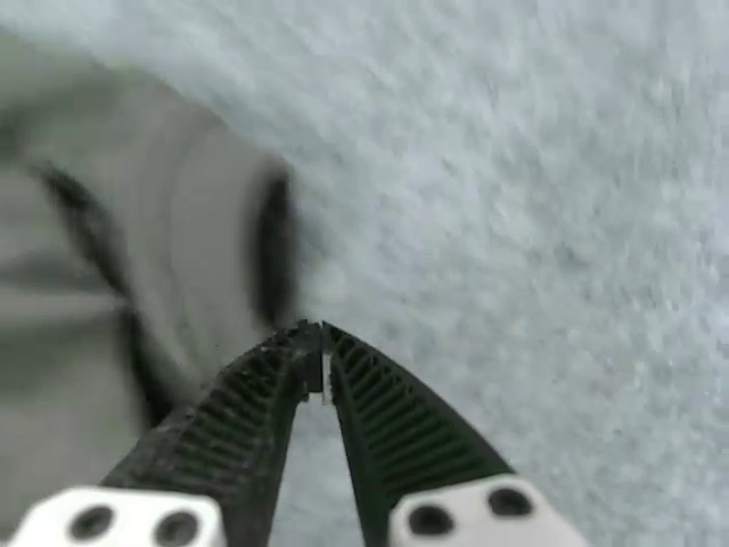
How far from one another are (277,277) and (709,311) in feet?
0.449

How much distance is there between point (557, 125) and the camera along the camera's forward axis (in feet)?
0.492

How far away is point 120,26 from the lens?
0.131m

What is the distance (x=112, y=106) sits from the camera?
13.2 centimetres

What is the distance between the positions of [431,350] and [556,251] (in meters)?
0.048

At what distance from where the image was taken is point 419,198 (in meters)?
0.147

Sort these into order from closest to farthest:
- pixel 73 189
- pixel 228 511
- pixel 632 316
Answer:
pixel 228 511
pixel 73 189
pixel 632 316

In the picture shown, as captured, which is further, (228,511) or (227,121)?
(227,121)

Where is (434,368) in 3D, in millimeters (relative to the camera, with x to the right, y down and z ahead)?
(23, 31, 156)

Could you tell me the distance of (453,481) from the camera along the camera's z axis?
8.3 cm

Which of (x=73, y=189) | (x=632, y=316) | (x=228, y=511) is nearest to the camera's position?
(x=228, y=511)

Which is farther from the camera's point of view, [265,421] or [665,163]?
[665,163]

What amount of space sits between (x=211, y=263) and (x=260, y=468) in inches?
2.54

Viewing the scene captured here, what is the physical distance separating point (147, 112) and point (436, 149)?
0.077 meters

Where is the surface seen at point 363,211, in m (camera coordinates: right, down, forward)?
(0.002, -0.016, 0.145)

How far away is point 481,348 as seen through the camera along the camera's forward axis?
0.511ft

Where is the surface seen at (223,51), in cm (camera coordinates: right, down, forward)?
(-3.5, -5.6, 13.5)

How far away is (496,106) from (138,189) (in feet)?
0.325

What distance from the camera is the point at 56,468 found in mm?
132

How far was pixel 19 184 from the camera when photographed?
12.9cm

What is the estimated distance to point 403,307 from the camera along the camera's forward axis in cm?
15.1

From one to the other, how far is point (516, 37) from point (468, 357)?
0.093m

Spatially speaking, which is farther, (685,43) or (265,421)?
(685,43)
